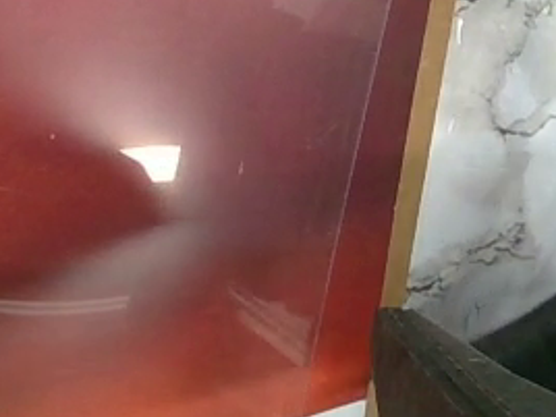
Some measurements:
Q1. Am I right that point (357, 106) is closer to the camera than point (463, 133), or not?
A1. Yes

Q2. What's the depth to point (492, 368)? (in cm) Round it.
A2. 11 centimetres

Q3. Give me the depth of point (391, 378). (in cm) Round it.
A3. 14 centimetres

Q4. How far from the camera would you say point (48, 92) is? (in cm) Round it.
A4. 15 centimetres

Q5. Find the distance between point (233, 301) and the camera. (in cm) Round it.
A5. 19 centimetres

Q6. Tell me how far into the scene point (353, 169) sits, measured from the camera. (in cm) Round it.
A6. 20 centimetres

